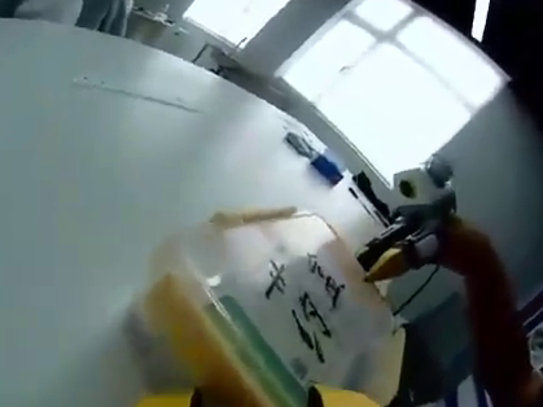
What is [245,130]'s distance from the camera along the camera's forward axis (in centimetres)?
91.4

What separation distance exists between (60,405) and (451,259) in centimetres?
57.6

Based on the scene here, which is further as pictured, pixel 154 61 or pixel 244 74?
pixel 244 74

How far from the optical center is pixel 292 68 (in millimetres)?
2705

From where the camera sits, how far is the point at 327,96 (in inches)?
99.60

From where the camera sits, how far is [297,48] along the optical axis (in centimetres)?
255.8

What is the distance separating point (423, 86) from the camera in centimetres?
207.2

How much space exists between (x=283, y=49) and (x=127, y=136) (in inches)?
107.39

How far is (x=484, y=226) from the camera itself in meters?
1.78

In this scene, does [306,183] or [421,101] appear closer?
[306,183]

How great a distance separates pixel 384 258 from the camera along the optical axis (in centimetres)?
38.0

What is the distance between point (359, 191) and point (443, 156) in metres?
1.02

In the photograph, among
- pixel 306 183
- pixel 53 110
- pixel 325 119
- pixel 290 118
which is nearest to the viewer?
pixel 53 110

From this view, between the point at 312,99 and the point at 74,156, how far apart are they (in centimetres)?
258.7

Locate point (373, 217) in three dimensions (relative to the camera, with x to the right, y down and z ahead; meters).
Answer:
(0.545, 0.055, 1.396)

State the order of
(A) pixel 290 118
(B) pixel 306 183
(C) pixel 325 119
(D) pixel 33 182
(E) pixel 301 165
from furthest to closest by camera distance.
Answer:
(C) pixel 325 119 → (A) pixel 290 118 → (E) pixel 301 165 → (B) pixel 306 183 → (D) pixel 33 182

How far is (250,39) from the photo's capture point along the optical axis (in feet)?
9.23

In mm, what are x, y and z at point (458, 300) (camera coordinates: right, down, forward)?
(968, 431, 1105)

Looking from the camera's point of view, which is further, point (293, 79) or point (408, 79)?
point (293, 79)

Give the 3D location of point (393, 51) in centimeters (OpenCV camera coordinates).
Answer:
(115.1, -154.5, 218.3)

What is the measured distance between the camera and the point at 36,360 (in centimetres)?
12.1

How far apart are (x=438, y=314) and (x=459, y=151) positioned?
1470 millimetres

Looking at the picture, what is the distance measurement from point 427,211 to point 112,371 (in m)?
0.49
